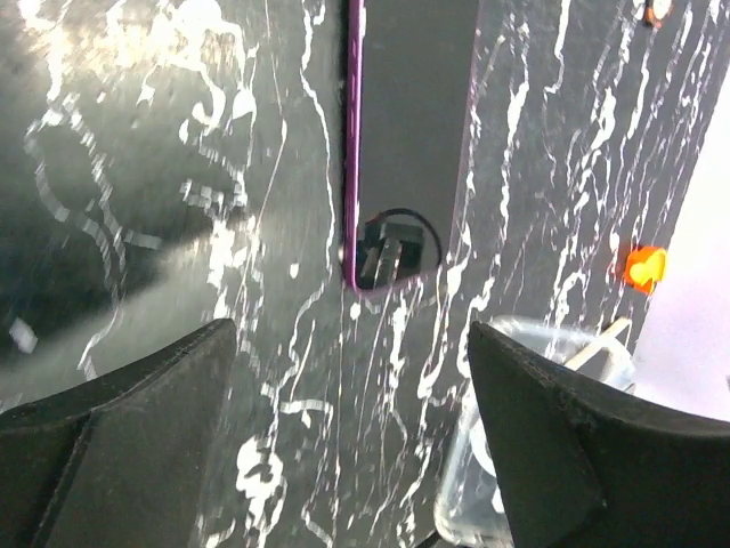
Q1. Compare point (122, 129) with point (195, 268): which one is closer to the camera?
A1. Point (122, 129), it seems.

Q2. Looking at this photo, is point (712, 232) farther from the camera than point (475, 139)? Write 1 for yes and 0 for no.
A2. 1

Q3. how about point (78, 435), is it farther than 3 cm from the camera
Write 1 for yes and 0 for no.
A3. 1

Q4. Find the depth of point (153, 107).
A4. Depth: 14.5 cm.

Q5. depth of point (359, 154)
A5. About 19.6 cm.

